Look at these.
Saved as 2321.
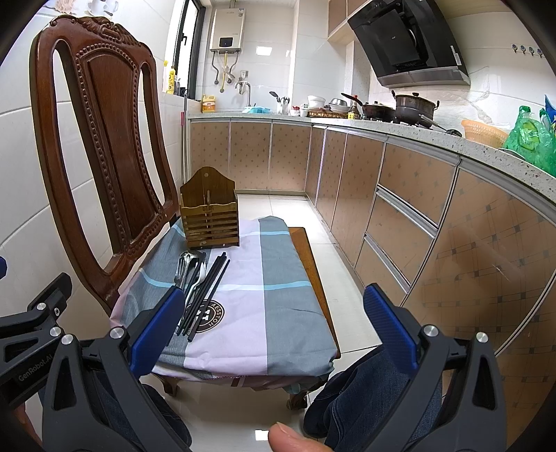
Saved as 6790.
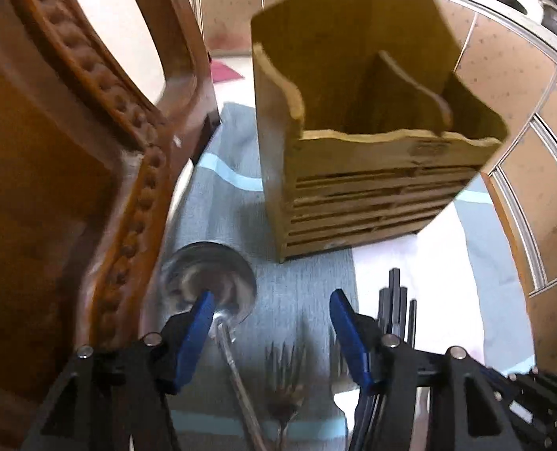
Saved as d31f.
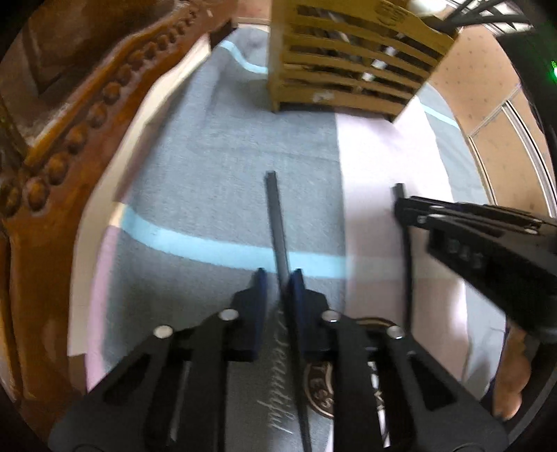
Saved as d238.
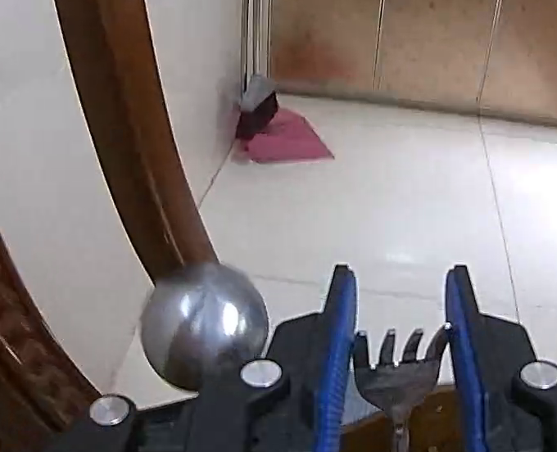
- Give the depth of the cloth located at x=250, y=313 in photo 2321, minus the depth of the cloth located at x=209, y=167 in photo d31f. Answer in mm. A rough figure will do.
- 219 mm
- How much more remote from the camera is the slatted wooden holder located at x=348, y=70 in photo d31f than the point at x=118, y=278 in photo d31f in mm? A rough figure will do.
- 34 mm
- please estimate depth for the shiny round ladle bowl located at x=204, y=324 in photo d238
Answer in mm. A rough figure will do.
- 237 mm
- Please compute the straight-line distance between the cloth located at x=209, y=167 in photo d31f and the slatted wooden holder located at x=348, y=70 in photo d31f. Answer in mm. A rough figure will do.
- 142 mm
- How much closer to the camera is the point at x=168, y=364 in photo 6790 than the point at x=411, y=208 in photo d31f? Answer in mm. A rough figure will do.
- 77 mm
